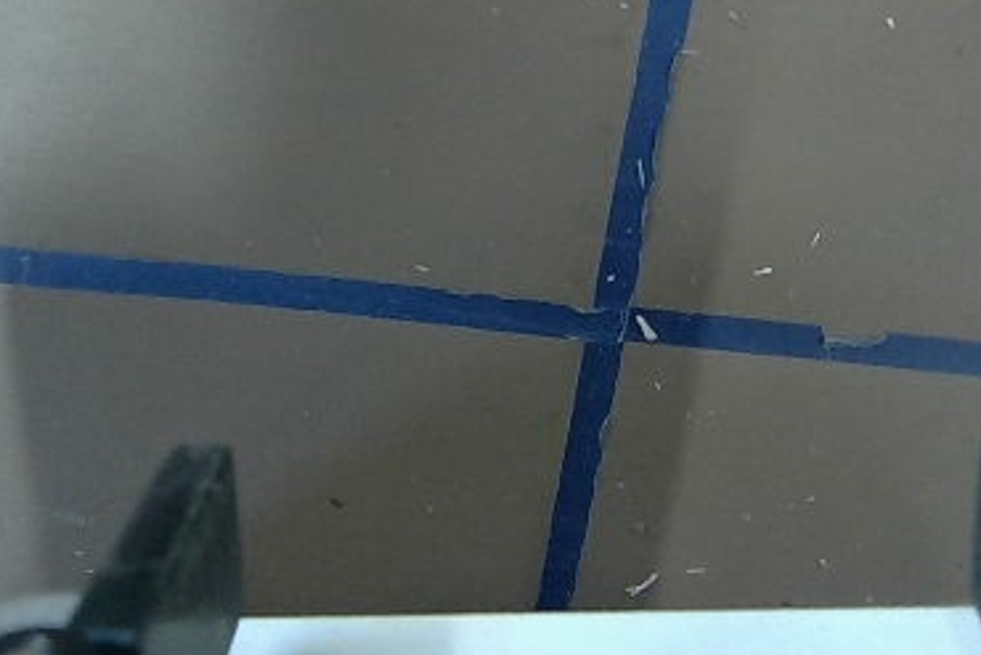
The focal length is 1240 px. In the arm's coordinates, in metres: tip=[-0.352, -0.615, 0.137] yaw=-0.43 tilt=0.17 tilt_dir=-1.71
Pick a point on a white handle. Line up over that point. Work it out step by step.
White handle: at (629, 648)
Spot straight below the gripper: (549, 109)
Error right in the picture ≈ 0.006 m
Error up in the picture ≈ -0.044 m
Picture right, in the arm's axes = (cos(yaw), sin(yaw)) = (cos(-0.43), sin(-0.43)) = (0.909, -0.417)
Picture up, in the arm's axes = (-sin(yaw), cos(yaw)) = (0.417, 0.909)
Move = error right * picture right + error up * picture up = 0.006 * (0.909, -0.417) + (-0.044) * (0.417, 0.909) = (-0.013, -0.042) m
New position = tip + move = (-0.352, -0.615) + (-0.013, -0.042) = (-0.365, -0.657) m
Distance to move = sqrt((-0.013)^2 + (-0.042)^2) = 0.044 m
Already lined up (within 0.02 m)? 0.044 >= 0.02, so no
